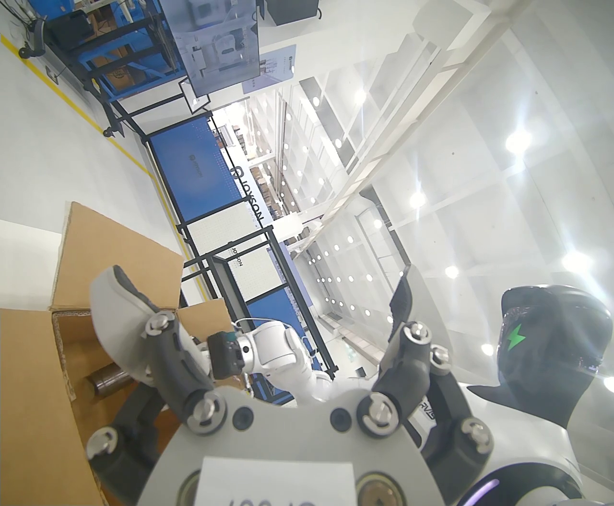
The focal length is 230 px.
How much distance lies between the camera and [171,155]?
10.804 ft

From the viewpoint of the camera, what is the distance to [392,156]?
198.26 inches

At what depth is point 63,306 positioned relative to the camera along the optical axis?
227mm

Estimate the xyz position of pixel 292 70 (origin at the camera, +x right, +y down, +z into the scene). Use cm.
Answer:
(-1.0, -288.8, 342.7)

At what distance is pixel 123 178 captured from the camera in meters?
2.233

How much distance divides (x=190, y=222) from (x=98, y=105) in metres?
1.611

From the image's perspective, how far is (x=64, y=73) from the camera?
1.753 m

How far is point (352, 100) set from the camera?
180.28 inches

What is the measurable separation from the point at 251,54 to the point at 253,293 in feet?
9.166

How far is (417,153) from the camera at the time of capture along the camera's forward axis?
15.144 feet

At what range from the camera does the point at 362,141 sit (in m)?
4.858

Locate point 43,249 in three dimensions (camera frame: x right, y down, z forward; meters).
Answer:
(-0.471, -0.015, 0.400)

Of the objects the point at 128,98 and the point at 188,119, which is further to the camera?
the point at 188,119

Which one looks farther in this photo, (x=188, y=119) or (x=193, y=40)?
(x=188, y=119)

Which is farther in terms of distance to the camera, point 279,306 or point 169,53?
point 279,306

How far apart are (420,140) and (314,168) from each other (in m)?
2.439

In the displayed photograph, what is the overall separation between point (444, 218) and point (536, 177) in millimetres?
1557

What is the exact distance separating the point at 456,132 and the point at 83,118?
548.3cm

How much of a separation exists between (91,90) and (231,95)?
181.7 cm

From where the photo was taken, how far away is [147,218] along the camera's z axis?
243.8cm

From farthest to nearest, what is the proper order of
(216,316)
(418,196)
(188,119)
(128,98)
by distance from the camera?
(418,196) > (188,119) > (128,98) > (216,316)

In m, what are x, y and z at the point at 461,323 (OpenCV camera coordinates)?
(3.372, 1.320, 4.469)

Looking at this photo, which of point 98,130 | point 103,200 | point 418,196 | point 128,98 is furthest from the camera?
point 418,196
